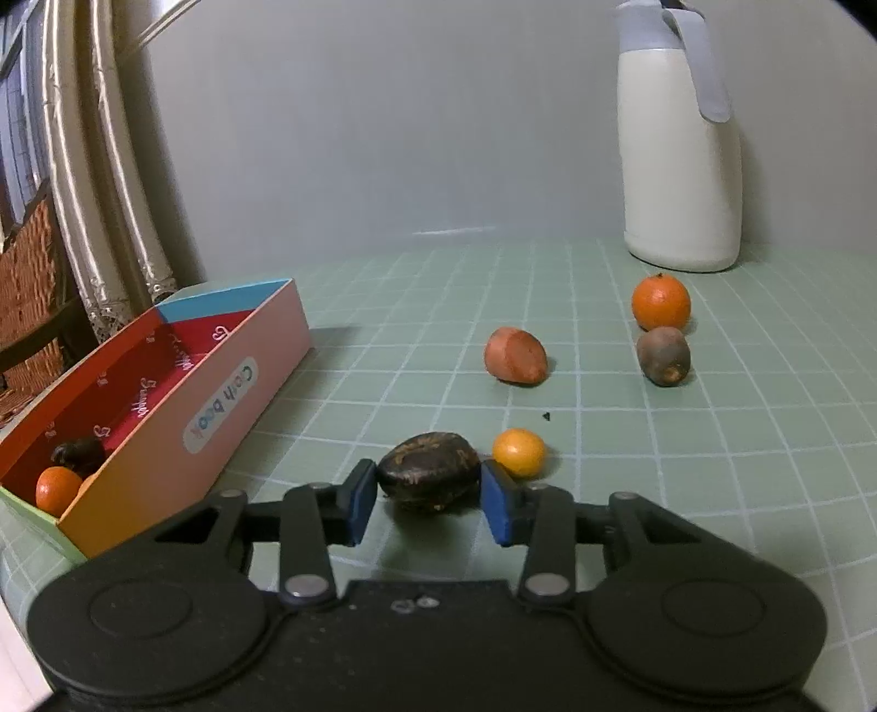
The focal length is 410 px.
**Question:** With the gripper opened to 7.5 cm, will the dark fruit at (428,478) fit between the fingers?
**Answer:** Yes.

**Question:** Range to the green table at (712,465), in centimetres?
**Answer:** Roughly 14.4 cm.

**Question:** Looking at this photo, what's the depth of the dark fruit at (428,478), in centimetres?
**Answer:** Roughly 12.8 cm.

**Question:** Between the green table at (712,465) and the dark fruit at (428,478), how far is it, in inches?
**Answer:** Roughly 5.0 in.

